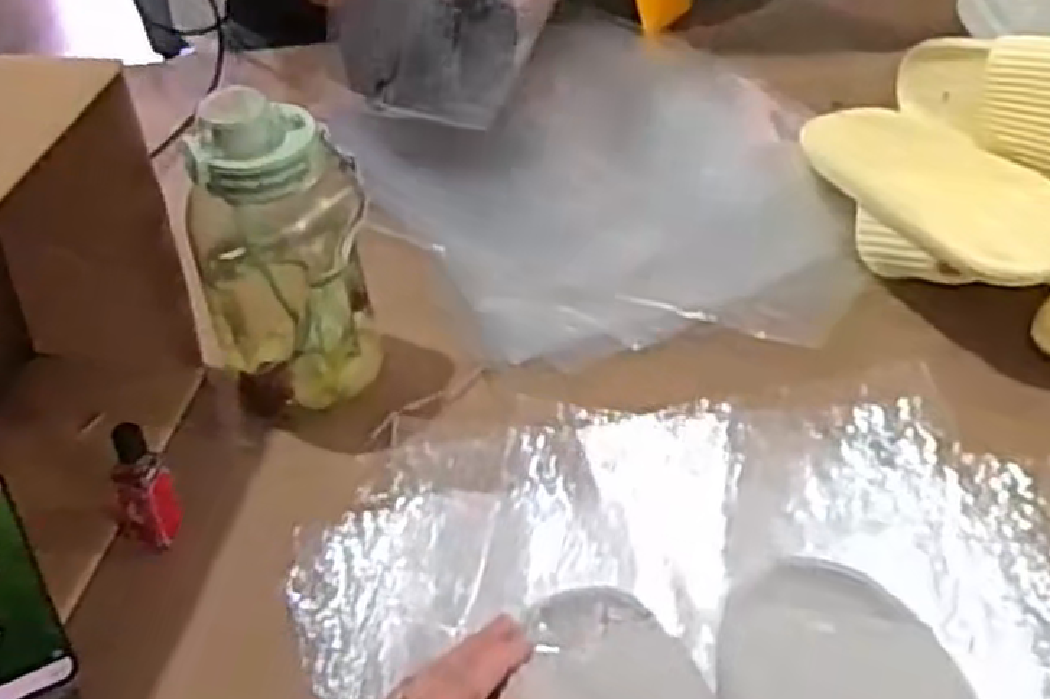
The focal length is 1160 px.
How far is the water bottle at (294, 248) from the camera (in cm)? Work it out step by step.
Edge pixels: (252, 88), (292, 411)
True size ≈ 20.7 cm
Apparent size = √((292 − 252)² + (411 − 88)²) = 325 px
Depth = focal length × true size / apparent size = 1160 × 20.7 / 325 = 73.9 cm
